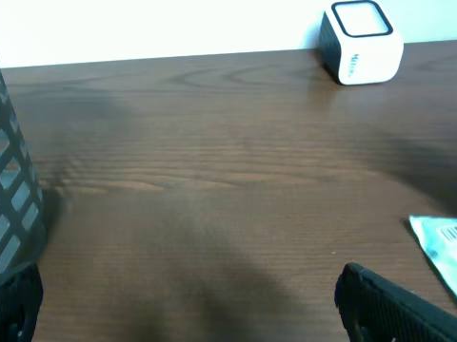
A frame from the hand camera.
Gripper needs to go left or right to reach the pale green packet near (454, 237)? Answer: right
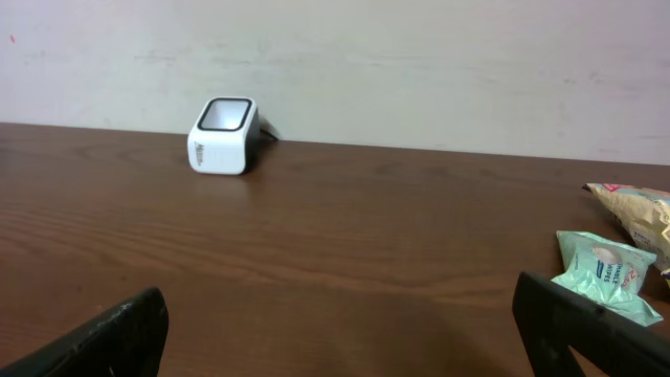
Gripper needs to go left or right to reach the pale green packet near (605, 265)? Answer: right
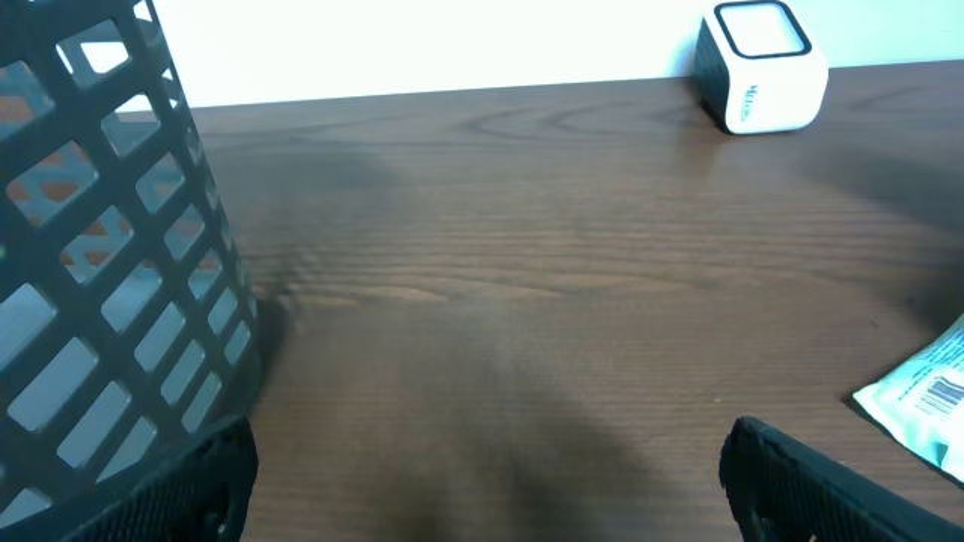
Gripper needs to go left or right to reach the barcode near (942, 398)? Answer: right
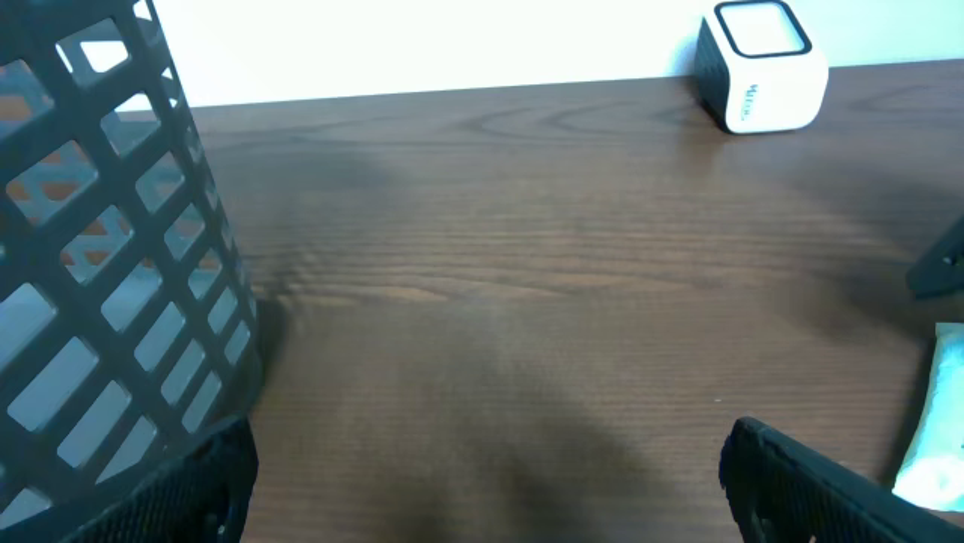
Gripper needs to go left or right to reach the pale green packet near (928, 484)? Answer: right
